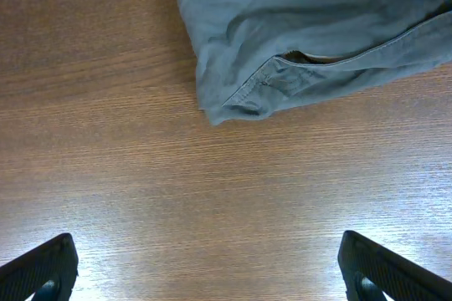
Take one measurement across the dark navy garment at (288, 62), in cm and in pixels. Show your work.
True size ≈ 19.7 cm
Endpoints: (197, 62), (444, 62)
Size in the image = 444 − 197 = 247 px
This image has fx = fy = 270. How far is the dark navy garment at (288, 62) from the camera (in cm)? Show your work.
Distance from the camera = focal length × true size / size in the image = 270 × 19.7 / 247 = 21.5 cm
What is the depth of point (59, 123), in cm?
27.7
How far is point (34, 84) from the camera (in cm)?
27.3
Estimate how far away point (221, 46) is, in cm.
20.5
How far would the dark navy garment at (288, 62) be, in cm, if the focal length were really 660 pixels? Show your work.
Distance from the camera = focal length × true size / size in the image = 660 × 19.7 / 247 = 52.6 cm
